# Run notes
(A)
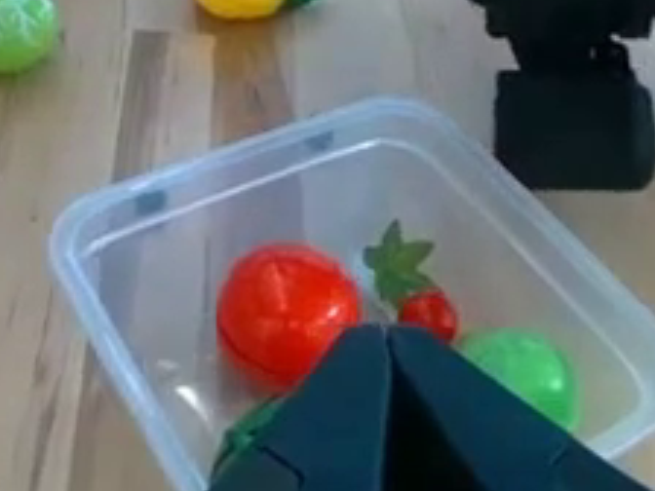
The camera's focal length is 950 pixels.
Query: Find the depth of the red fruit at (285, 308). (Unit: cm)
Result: 34.9 cm
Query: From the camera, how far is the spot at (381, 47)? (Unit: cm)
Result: 53.3 cm
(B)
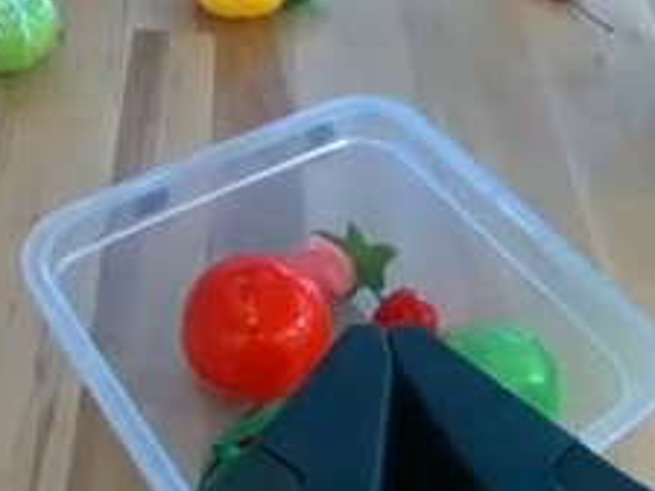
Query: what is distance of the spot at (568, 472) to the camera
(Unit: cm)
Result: 7.0 cm
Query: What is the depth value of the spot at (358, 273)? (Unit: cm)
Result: 40.8 cm
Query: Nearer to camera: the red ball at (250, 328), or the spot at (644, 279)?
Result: The red ball at (250, 328)
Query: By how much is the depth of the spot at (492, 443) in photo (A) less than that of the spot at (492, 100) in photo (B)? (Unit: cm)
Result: 43.7 cm
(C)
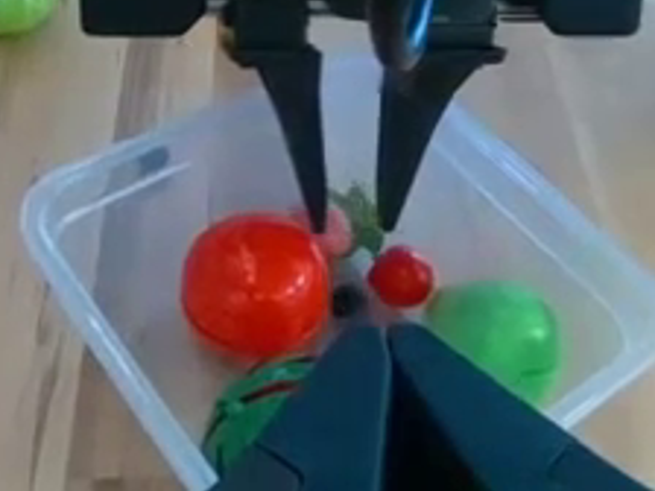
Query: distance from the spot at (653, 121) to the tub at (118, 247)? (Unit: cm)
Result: 28.5 cm
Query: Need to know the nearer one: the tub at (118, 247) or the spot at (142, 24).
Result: The spot at (142, 24)
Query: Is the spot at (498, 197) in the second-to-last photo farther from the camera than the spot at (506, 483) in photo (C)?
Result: Yes
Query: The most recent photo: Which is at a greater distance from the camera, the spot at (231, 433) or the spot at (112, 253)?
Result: The spot at (112, 253)
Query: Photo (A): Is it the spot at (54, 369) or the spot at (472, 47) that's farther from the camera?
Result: The spot at (472, 47)
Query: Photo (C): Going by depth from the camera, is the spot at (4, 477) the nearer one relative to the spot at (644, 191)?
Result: Yes
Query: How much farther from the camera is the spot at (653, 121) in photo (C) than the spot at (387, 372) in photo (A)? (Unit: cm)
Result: 40.4 cm
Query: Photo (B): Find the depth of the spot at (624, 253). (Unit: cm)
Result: 45.0 cm
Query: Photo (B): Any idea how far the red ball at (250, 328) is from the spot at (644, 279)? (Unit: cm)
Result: 20.4 cm
